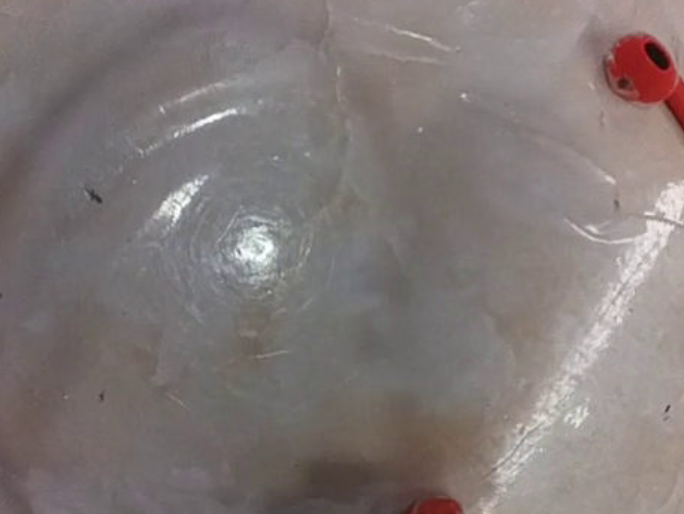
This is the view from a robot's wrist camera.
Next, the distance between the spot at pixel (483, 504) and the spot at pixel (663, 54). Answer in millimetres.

105

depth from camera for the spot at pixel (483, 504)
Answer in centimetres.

11

